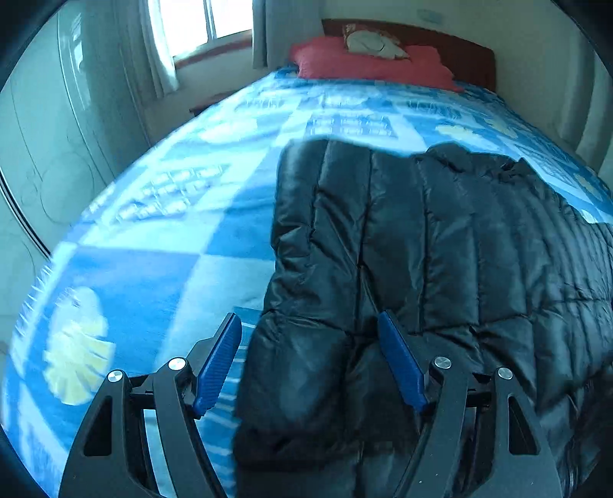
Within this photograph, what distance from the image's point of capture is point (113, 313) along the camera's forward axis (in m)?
0.142

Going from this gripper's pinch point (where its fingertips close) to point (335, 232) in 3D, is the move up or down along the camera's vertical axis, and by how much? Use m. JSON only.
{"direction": "up", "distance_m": 0.049}

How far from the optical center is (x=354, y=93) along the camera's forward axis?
1.852 feet

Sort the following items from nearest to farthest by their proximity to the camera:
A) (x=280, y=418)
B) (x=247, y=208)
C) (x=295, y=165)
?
(x=280, y=418) → (x=295, y=165) → (x=247, y=208)

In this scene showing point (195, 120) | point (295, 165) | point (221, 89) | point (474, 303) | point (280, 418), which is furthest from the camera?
point (221, 89)

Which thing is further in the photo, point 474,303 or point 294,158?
point 294,158

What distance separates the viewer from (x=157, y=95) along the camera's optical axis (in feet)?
3.838

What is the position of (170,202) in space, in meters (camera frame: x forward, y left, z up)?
(0.238, 0.162, 0.064)

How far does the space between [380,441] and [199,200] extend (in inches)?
10.25

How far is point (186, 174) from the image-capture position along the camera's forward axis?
0.946 feet

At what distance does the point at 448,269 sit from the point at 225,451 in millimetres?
166

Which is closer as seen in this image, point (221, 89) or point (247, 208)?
point (247, 208)

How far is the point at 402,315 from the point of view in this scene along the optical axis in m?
0.117

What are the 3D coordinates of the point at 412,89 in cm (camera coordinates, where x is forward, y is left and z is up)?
(64.4, -38.2, 61.6)

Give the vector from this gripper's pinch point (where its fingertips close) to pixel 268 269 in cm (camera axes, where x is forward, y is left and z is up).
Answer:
(3.4, 2.8, 2.6)

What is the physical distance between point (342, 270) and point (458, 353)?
3.16 inches

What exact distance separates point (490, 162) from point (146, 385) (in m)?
0.375

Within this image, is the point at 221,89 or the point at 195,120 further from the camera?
the point at 221,89

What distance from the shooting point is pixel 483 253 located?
0.131 meters

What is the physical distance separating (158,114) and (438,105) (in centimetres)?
196.9

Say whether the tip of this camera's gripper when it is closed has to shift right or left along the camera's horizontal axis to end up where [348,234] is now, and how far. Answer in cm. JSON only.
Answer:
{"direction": "right", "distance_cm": 2.4}

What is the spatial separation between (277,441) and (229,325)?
0.058 metres

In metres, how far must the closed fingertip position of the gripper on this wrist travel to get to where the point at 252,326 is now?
0.035

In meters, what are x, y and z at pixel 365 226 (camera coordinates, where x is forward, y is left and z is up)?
(0.141, -0.035, 0.018)

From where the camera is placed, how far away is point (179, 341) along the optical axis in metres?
0.130

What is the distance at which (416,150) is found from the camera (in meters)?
0.290

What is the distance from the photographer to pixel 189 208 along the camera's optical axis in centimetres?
22.4
